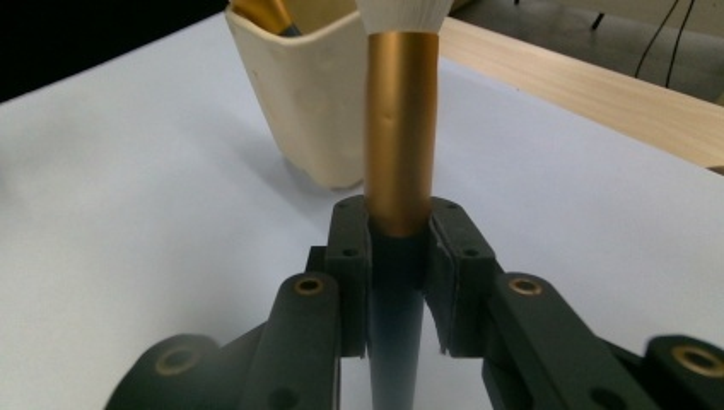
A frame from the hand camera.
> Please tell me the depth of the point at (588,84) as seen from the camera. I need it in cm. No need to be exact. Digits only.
32
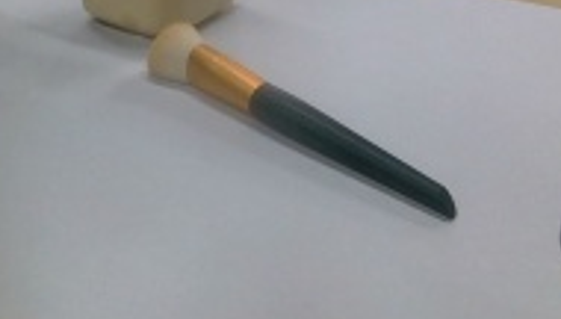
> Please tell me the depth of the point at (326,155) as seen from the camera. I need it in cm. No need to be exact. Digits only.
27
